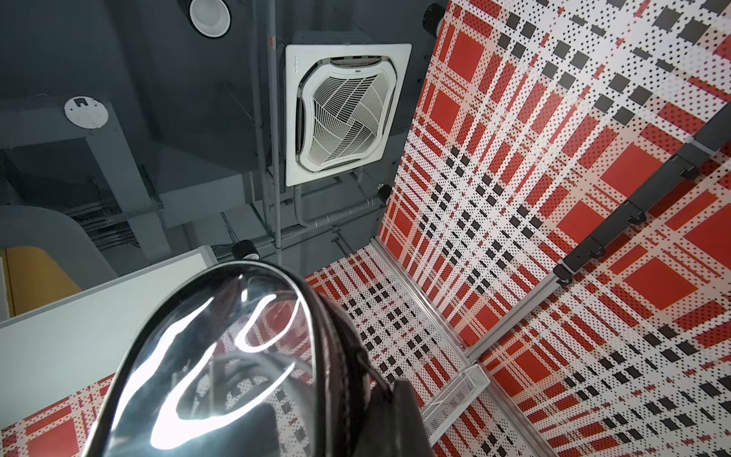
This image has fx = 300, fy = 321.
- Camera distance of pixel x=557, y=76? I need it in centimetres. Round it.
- Looks like 48 centimetres.
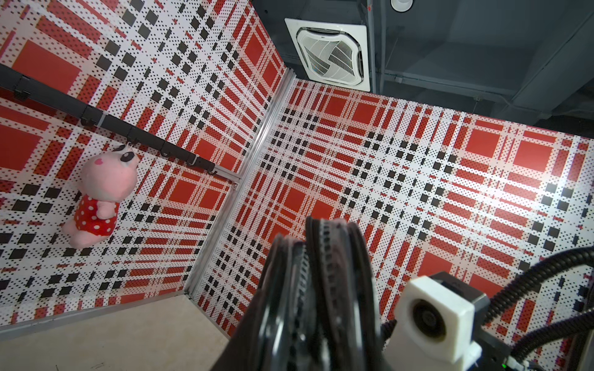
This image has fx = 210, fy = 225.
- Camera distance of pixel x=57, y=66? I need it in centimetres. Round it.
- Looks like 38 centimetres.
